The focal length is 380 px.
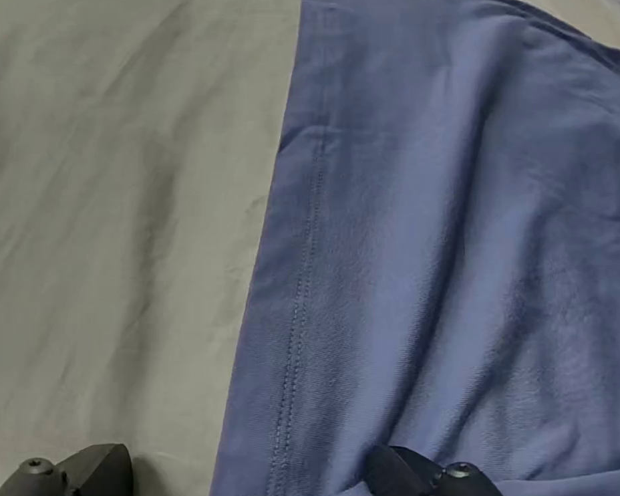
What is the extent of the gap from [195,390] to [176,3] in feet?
0.819

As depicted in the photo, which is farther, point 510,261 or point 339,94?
point 339,94

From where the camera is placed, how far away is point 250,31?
20.5cm

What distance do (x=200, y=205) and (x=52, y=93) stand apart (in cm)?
11.8

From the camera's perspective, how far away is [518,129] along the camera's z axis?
0.661 feet

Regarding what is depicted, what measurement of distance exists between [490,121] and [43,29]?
11.73 inches

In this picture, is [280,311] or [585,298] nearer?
[280,311]

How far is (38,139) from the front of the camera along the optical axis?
0.144 meters

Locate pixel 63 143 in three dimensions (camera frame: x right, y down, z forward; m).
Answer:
(-0.109, -0.051, 0.145)

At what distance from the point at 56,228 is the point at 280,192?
0.292 ft

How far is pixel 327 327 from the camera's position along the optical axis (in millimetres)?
124

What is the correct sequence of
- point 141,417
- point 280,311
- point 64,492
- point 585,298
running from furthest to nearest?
point 585,298, point 280,311, point 141,417, point 64,492

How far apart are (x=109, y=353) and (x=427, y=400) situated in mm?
106

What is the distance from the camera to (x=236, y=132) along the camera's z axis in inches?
6.28

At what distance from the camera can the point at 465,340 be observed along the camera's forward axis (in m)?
0.128

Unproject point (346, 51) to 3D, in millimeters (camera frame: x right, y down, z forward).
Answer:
(24, -115, 206)

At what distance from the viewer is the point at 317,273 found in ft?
0.436

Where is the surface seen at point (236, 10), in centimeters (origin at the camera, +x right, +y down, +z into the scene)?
(-4.2, -15.8, 21.9)

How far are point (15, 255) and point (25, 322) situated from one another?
1.16 inches

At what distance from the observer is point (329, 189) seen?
0.497 feet

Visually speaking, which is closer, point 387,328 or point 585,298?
point 387,328

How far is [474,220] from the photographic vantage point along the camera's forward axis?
157 mm

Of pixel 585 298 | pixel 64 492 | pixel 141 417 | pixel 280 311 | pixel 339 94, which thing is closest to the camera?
pixel 64 492
